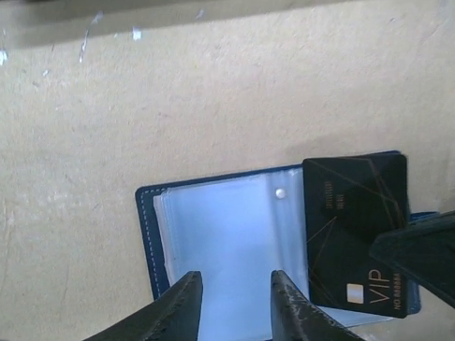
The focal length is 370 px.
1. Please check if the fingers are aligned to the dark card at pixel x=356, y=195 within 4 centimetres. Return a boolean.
False
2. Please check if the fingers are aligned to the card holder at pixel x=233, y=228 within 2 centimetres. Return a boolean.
False
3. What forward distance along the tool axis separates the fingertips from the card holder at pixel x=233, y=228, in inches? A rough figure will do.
2 inches.
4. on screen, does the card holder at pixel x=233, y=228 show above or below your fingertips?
The card holder at pixel x=233, y=228 appears above the fingertips in the image.
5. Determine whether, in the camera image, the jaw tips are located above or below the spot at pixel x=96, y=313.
The jaw tips appear above the spot at pixel x=96, y=313 in the camera image.
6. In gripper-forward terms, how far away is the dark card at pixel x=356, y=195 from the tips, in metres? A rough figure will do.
0.06 metres along the approach axis.
